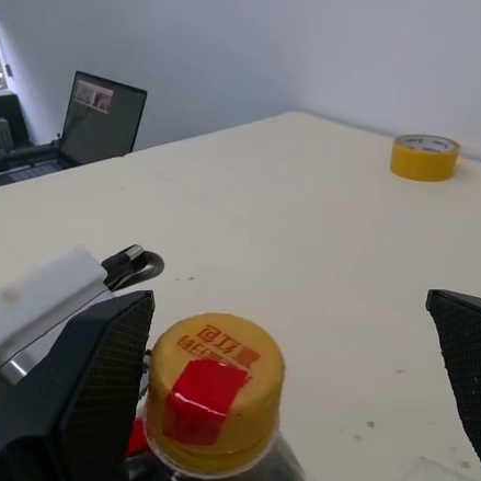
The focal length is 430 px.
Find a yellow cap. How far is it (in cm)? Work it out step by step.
Location: (204, 438)
Endpoints: (204, 474), (224, 313)
Size in the image = √((224 - 204)² + (474 - 313)²) = 162 px
Real size ≈ 3.4 cm
Distance = focal length × real size / size in the image = 430 × 3.4 / 162 = 9.0 cm
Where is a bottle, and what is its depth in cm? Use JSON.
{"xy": [219, 466], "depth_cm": 8.6}
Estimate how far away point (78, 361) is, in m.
0.068
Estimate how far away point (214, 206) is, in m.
0.511
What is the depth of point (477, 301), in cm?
8.8
